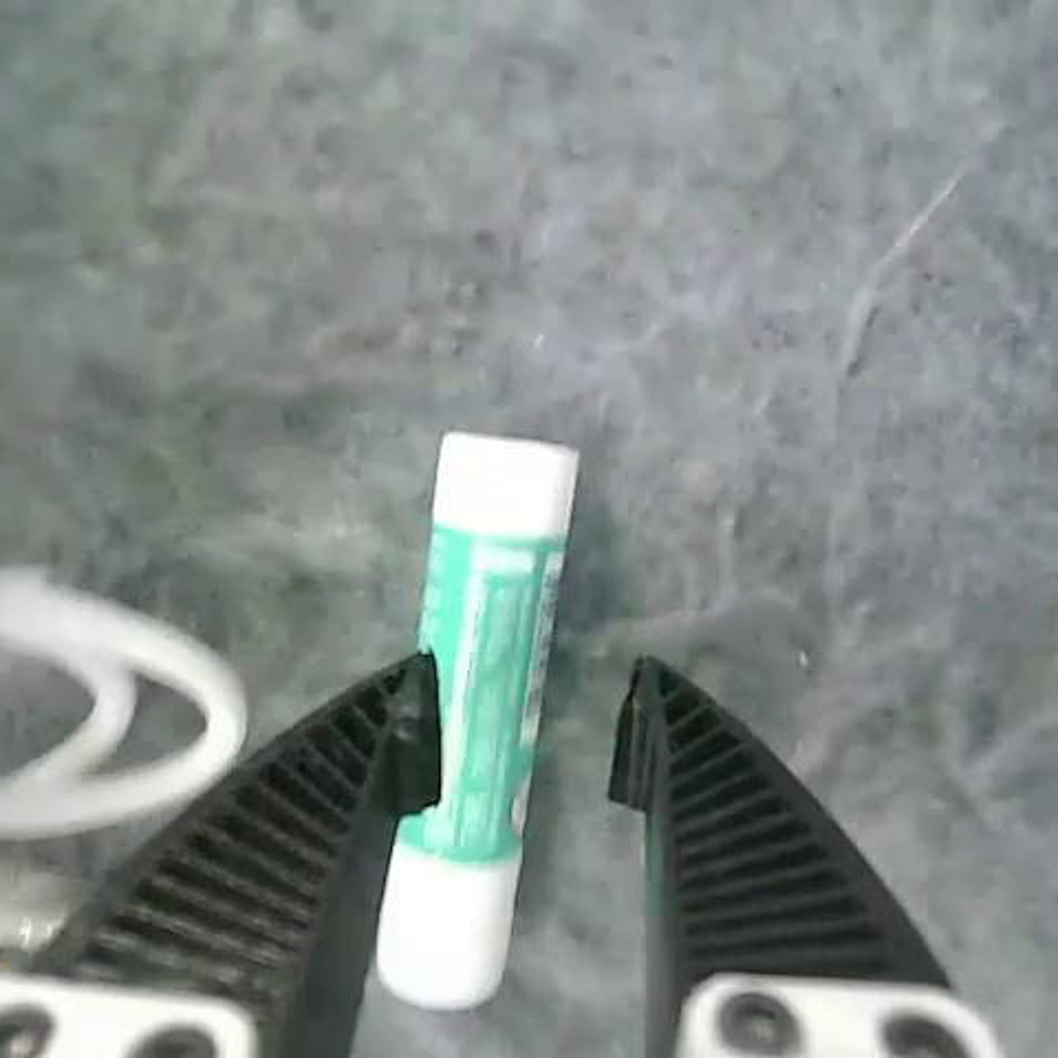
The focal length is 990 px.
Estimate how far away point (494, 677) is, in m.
0.138
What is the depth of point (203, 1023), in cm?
7.4
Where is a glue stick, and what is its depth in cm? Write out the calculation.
Location: (488, 737)
Edges: (429, 1005), (512, 438)
Size in pixels = √((512 − 429)² + (1005 − 438)²) = 573 px
Real size ≈ 8.3 cm
Distance = focal length × real size ÷ size in pixels = 990 × 8.3 ÷ 573 = 14.3 cm
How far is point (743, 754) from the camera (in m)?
0.113
